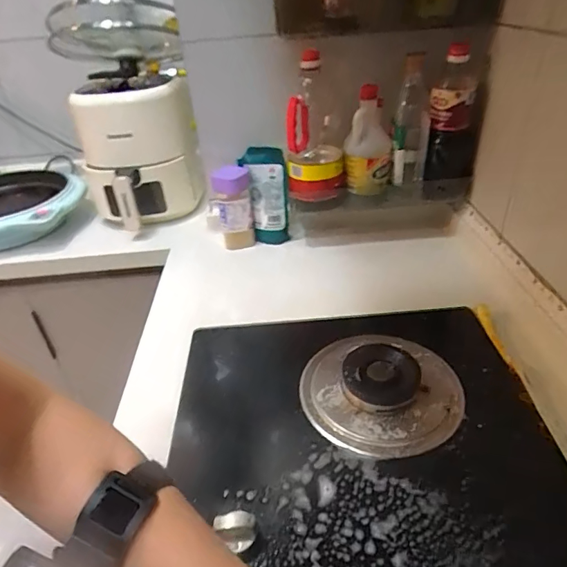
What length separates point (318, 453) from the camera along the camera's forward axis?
0.511m

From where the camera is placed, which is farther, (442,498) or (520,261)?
(520,261)

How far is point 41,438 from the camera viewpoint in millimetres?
271

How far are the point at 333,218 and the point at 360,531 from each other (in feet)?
1.984

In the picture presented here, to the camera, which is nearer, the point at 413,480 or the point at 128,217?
the point at 413,480

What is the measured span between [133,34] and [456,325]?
861 mm

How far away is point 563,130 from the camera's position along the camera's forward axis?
0.760 m

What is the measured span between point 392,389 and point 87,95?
840 millimetres

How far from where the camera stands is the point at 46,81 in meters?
1.181

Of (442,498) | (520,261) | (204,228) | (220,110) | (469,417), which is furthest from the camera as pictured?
(204,228)

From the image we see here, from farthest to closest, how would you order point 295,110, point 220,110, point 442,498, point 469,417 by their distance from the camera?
point 220,110 → point 295,110 → point 469,417 → point 442,498

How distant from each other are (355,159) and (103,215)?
596mm

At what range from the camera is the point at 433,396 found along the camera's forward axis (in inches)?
21.86

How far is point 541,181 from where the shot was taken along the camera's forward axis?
881mm

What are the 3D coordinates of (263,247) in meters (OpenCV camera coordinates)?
(-0.042, -0.074, 0.935)

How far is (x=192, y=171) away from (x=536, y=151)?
27.07 inches

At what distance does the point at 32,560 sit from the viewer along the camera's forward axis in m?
0.258

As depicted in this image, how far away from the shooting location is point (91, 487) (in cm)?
27.4

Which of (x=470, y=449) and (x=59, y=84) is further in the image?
(x=59, y=84)

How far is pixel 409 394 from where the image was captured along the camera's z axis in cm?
53.1

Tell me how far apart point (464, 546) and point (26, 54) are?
1.399 meters

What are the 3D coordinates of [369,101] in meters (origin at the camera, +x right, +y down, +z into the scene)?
(0.144, -0.303, 0.752)

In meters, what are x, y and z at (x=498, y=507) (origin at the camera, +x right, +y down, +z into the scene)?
(0.209, 0.219, 0.439)
